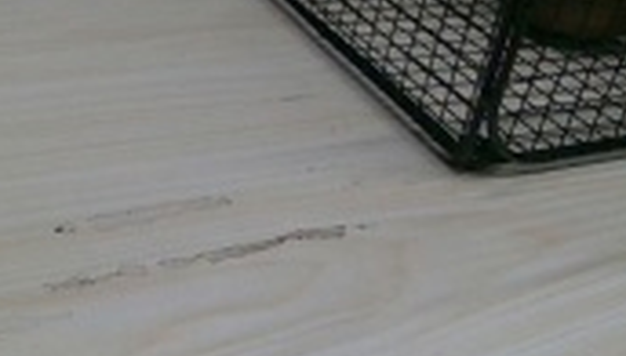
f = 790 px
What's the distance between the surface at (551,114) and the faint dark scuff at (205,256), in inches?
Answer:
6.8 in
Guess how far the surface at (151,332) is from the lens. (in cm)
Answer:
20.5 cm
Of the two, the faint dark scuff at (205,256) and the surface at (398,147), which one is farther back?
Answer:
the surface at (398,147)
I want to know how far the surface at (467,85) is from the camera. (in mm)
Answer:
351 mm
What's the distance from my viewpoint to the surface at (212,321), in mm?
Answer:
212 mm
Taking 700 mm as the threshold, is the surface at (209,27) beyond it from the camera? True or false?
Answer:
false
